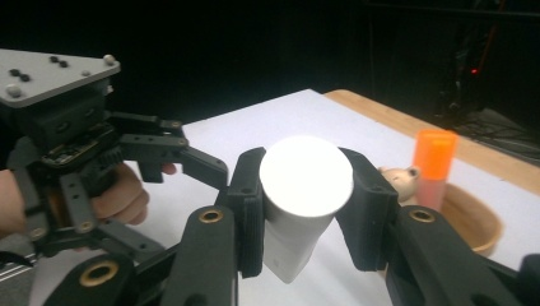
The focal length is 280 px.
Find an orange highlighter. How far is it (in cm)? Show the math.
Location: (436, 140)
Edges: (415, 165), (448, 171)
Size in the image = sqrt((448 - 415)**2 + (171 - 165)**2) = 34 px
True size ~ 2.5 cm
Distance = focal length * true size / size in the image = 280 * 2.5 / 34 = 20.6 cm
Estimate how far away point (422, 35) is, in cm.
124.9
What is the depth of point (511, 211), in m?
0.301
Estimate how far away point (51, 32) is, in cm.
61.8
